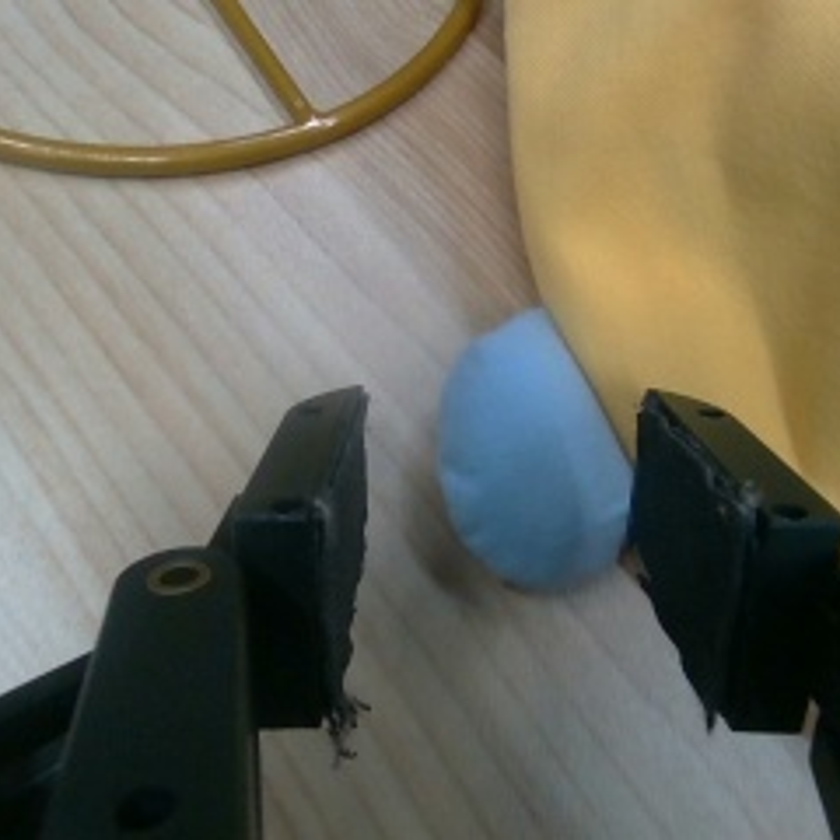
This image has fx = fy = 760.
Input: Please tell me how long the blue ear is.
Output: Probably 4.0 cm.
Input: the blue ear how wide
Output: 2.8 cm, roughly.
